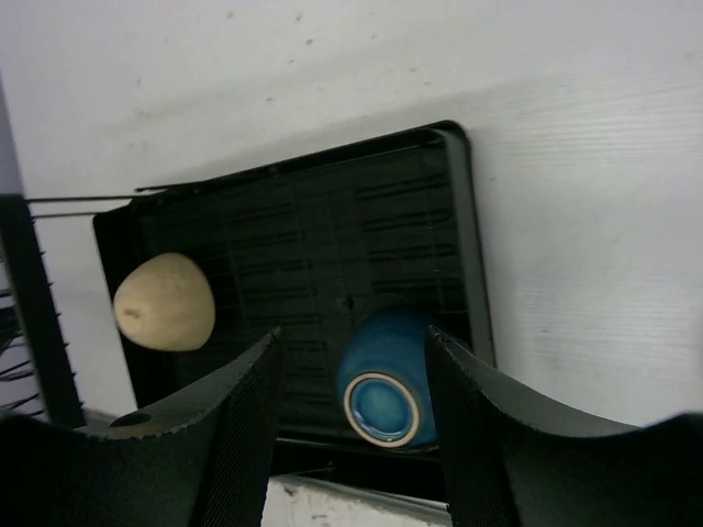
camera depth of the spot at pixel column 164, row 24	0.50 m
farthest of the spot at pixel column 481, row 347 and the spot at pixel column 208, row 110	the spot at pixel column 208, row 110
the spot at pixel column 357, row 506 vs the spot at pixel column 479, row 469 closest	the spot at pixel column 479, row 469
